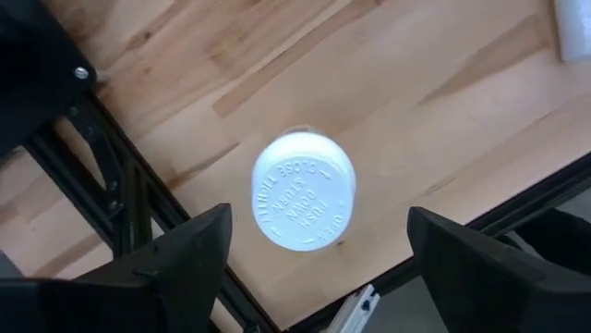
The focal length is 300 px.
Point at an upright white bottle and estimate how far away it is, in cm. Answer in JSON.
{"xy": [303, 203], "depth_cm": 14.9}
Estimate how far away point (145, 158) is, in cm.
28.4
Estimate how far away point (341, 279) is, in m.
0.304
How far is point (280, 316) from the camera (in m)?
0.316
